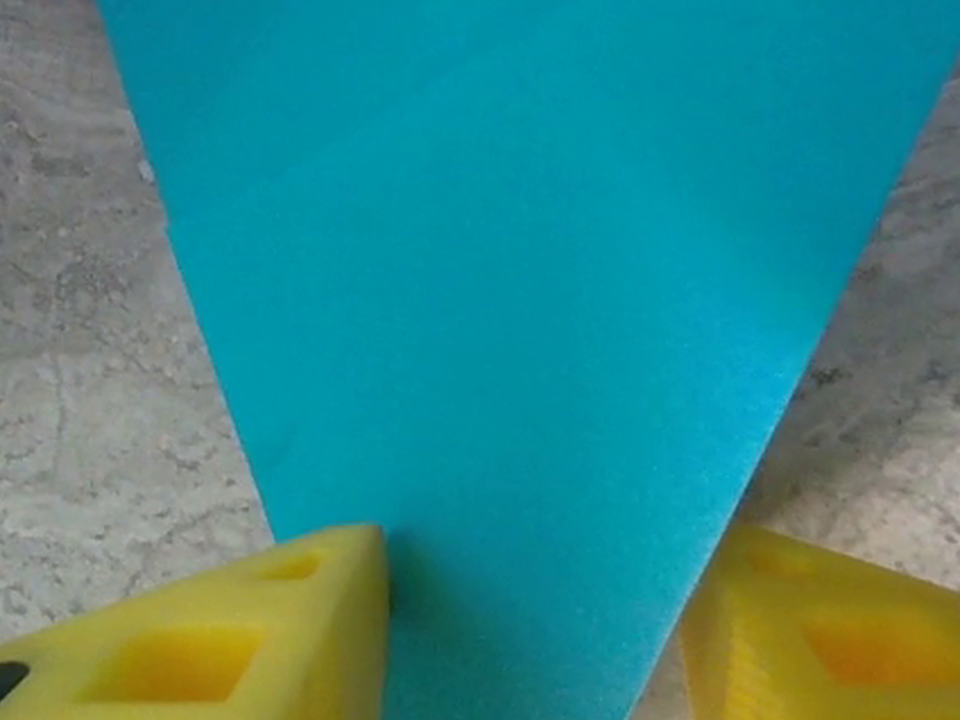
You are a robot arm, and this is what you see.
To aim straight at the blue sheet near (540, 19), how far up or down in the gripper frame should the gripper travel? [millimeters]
up by 52
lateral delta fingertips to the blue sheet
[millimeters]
right by 1
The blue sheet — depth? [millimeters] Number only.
94
